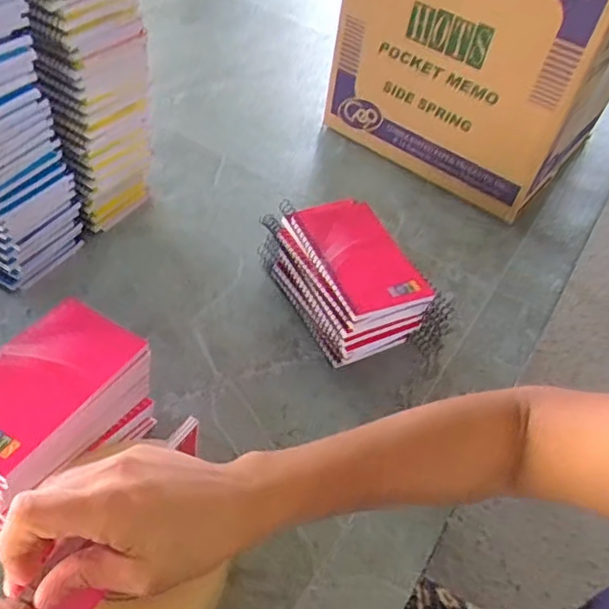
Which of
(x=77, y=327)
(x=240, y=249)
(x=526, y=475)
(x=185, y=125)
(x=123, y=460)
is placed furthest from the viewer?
(x=185, y=125)

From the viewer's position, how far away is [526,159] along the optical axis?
685mm

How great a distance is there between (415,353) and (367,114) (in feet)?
1.18

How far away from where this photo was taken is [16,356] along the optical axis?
417 millimetres

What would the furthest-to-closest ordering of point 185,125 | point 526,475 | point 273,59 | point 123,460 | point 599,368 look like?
point 599,368
point 273,59
point 185,125
point 526,475
point 123,460

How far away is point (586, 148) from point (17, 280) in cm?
80.7

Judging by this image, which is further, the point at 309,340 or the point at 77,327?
the point at 309,340

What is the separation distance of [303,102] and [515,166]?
32.4 centimetres

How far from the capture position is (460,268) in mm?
660

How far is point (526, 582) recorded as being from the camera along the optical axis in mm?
1273

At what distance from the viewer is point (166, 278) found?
600 millimetres

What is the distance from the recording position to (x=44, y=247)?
574mm

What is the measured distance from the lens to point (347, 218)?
1.790 ft

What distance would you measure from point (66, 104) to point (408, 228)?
15.25 inches

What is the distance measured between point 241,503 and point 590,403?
0.749ft

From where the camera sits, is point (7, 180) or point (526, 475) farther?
point (7, 180)

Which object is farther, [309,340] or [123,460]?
[309,340]

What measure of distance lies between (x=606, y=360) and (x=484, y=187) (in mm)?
1450

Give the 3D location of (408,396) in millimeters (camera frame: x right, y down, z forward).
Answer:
(93, 83, 521)

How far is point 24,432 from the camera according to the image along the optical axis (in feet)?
1.24

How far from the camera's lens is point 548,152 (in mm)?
681

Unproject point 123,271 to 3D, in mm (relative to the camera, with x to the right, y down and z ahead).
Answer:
(-186, -33, 595)

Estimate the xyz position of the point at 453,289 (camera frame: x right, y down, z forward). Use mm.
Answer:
(164, -17, 639)
